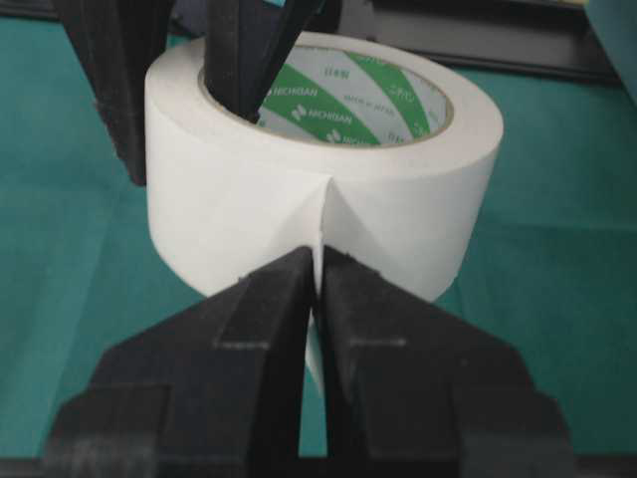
What is the distance between point (x=77, y=228) and the duct tape @ (x=250, y=190), measured point to point?
Approx. 31.5 cm.
Is the duct tape @ (x=250, y=190) out past 8 cm from the camera?
Yes.
what's the real distance point (x=604, y=352) to point (x=444, y=95)
Approx. 28.5 cm.
How far is point (x=444, y=95) from me, looking through this camera?
Approx. 21.0 cm.
Camera distance of point (x=267, y=367)?
Approx. 8.6 cm.
From the camera's point of view, is point (x=604, y=352) or point (x=374, y=235) farther away?
Point (x=604, y=352).
